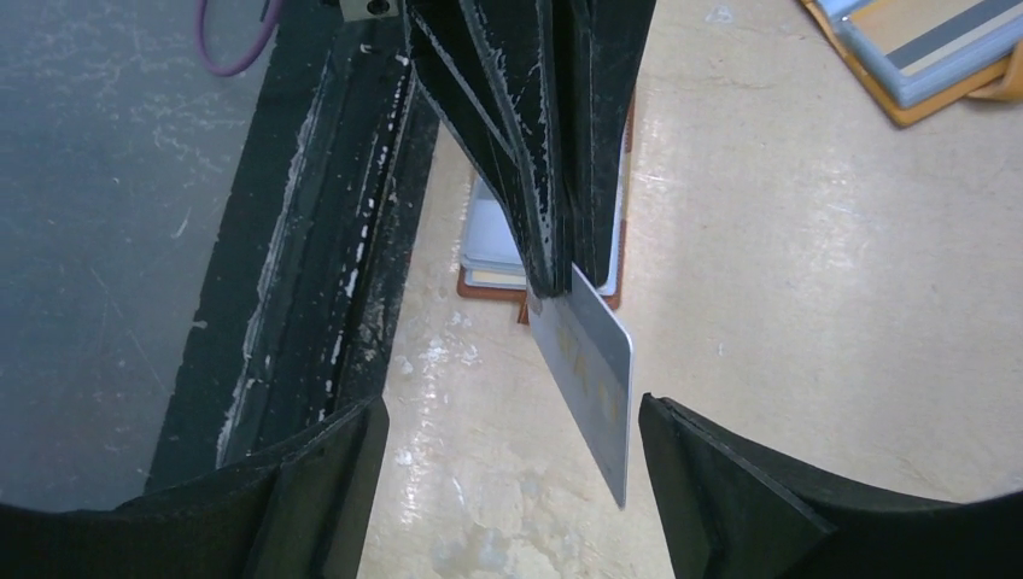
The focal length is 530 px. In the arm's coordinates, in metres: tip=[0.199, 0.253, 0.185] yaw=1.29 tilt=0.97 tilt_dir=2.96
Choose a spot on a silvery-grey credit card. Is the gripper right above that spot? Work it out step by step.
Silvery-grey credit card: pixel (580, 337)
Spot straight below the gripper: (558, 420)
Gap right in the picture ~ 0.020 m
Gap up in the picture ~ 0.022 m
Picture right, in the arm's axes = (cos(yaw), sin(yaw)) = (cos(1.29), sin(1.29)) = (0.277, 0.961)
Picture up, in the arm's axes = (-sin(yaw), cos(yaw)) = (-0.961, 0.277)
Move = gap right * picture right + gap up * picture up = 0.020 * (0.277, 0.961) + 0.022 * (-0.961, 0.277) = (-0.016, 0.025) m
New position = tip + move = (0.199, 0.253) + (-0.016, 0.025) = (0.183, 0.278) m
Distance to move = sqrt((-0.016)**2 + 0.025**2) = 0.030 m
Lined up (within 0.02 m)? 0.030 >= 0.02, so no
